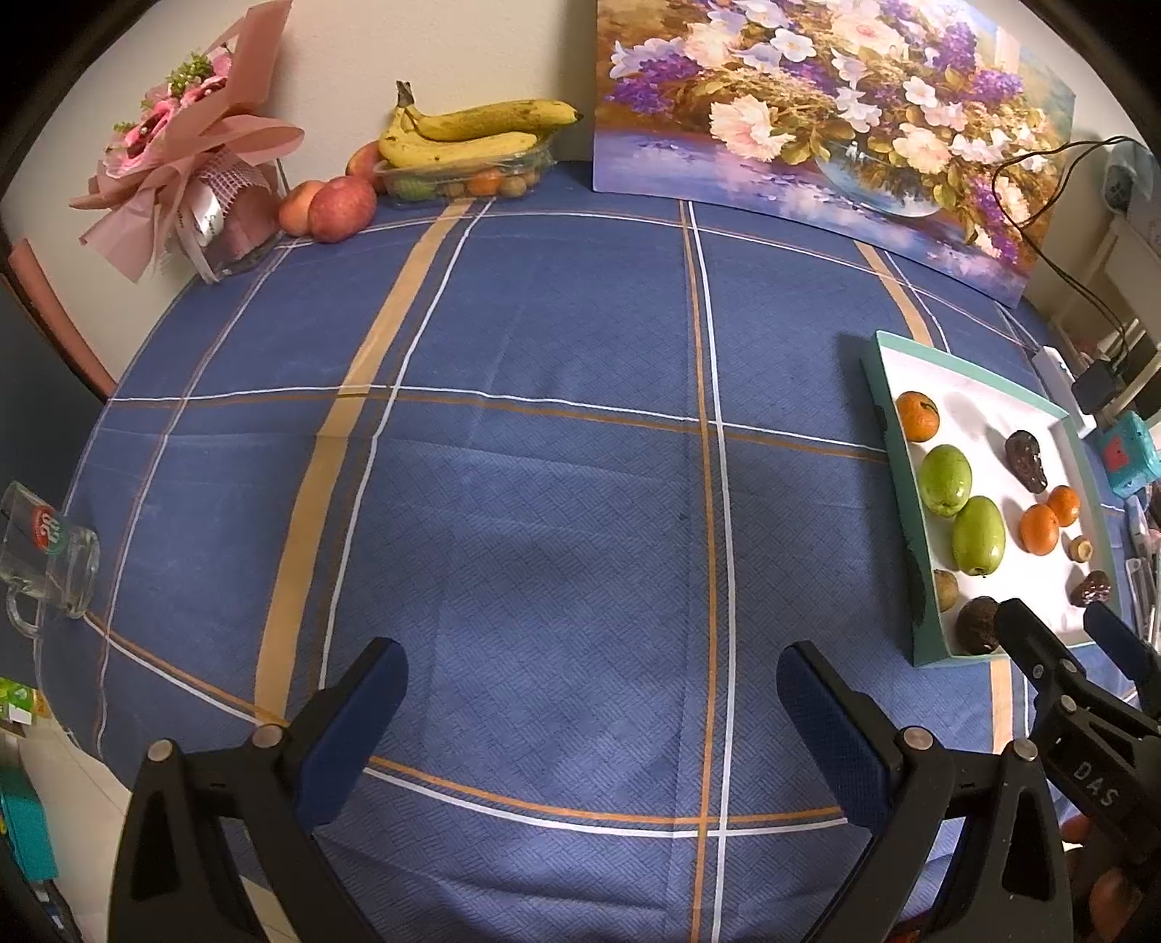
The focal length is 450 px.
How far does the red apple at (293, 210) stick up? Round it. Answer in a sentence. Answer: As it sits, the red apple at (293, 210) is 6 cm tall.
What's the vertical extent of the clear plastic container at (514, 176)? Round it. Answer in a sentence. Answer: In this pose, the height of the clear plastic container at (514, 176) is 4 cm.
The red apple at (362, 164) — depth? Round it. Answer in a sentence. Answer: The range from the camera to the red apple at (362, 164) is 34 cm.
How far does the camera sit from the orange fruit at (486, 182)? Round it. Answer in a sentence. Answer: The range from the camera to the orange fruit at (486, 182) is 36 cm.
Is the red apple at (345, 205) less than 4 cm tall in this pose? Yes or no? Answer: No
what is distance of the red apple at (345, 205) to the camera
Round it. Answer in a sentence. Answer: The distance between the camera and the red apple at (345, 205) comes out to 32 cm.
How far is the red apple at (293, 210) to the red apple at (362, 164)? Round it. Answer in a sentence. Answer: The red apple at (293, 210) and the red apple at (362, 164) sit about 9 cm from each other.
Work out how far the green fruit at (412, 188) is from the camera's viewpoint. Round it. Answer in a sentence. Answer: The green fruit at (412, 188) has a depth from the camera of 36 cm.
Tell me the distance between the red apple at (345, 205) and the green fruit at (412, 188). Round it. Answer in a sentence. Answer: Going straight from the red apple at (345, 205) to the green fruit at (412, 188) covers 8 cm.
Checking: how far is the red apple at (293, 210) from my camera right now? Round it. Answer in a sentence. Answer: The range from the camera to the red apple at (293, 210) is 33 cm.
